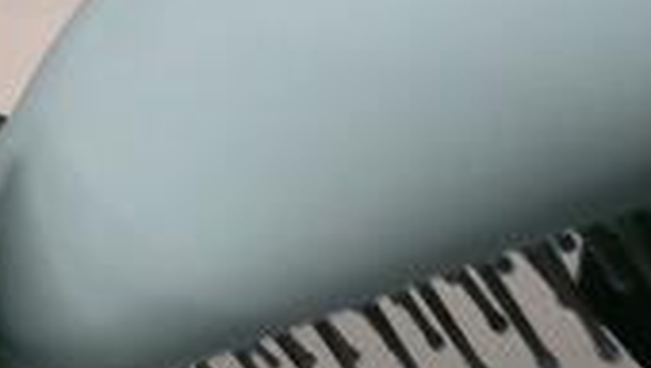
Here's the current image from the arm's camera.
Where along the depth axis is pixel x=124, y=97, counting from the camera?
~8.1 cm
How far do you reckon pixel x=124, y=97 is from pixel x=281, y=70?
~1.9 cm
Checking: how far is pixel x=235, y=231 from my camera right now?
~7.5 cm
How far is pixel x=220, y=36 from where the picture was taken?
~7.4 cm
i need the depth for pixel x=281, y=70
~7.1 cm
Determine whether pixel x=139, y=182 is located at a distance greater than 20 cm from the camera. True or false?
false
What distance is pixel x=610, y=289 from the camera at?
~9.8 cm
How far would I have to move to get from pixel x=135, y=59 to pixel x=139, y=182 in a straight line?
~1.2 cm
